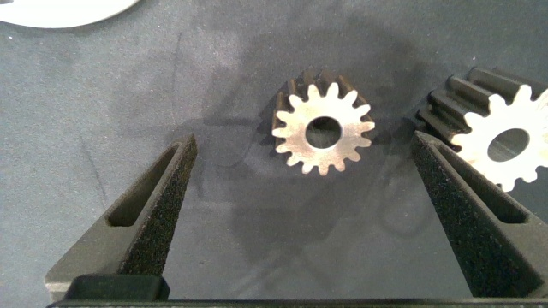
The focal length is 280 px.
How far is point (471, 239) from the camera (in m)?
0.08
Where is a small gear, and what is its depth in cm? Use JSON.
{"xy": [331, 103], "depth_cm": 10.6}
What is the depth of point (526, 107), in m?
0.10
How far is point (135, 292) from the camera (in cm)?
5.8
